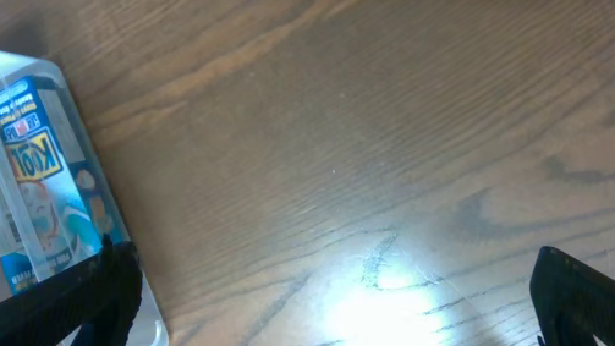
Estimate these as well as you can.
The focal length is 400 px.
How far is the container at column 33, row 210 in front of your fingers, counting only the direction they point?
About 208 mm
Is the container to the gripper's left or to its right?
Left
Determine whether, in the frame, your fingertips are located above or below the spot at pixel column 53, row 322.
Above
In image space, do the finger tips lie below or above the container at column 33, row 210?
Below
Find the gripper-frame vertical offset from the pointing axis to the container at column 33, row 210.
133 mm down
